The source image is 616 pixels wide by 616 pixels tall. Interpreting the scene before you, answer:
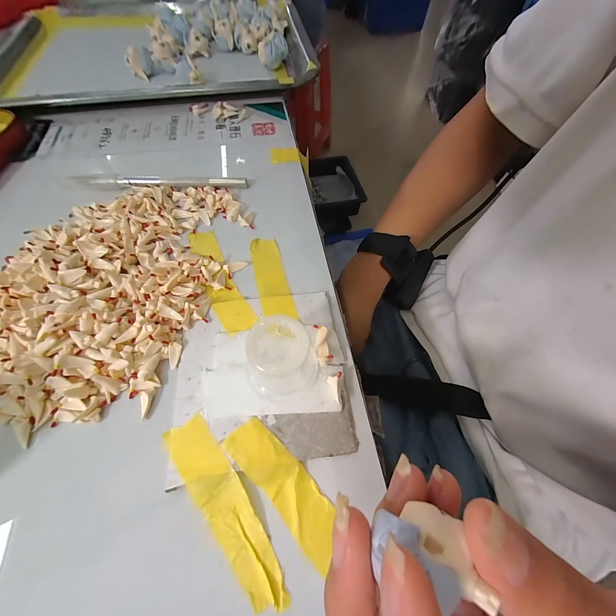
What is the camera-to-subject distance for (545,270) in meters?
0.17

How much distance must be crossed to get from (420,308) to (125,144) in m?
0.34

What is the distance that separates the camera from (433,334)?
0.28m

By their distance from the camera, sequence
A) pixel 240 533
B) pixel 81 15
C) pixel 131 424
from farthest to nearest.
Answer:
1. pixel 81 15
2. pixel 131 424
3. pixel 240 533

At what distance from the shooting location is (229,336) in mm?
152

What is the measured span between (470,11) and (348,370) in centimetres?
200.8

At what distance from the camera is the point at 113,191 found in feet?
0.70

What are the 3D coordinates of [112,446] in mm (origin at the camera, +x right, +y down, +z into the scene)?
(-97, 69, 130)

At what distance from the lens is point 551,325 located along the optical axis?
17.4 cm

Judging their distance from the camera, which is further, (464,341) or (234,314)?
(464,341)

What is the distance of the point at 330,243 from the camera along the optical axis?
3.662 ft

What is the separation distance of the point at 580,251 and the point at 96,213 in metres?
0.33

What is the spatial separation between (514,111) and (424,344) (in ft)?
0.67

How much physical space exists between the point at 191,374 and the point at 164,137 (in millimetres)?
235

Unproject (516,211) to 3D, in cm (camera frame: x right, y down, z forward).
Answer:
(16.3, -7.6, 20.5)

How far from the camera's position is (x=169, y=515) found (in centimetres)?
11.6

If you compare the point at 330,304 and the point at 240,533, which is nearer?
the point at 240,533

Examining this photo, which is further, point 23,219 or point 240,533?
point 23,219

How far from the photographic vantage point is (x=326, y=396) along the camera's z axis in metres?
0.14

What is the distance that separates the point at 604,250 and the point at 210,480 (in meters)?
0.24

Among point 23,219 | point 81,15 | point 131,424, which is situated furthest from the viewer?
point 81,15

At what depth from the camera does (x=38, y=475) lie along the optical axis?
0.12 metres

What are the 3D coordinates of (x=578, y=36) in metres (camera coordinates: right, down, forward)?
(0.161, -0.162, 0.156)
